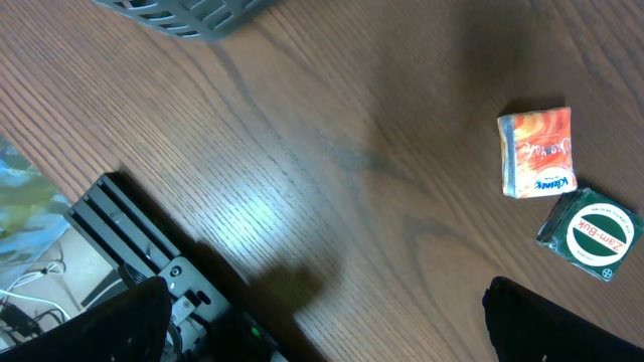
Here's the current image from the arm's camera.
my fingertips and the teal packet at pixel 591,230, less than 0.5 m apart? yes
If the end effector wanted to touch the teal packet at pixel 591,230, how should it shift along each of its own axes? 0.233 m right, then 0.090 m down, then 0.165 m forward
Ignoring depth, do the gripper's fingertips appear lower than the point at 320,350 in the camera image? no
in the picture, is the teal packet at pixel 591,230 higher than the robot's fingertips yes
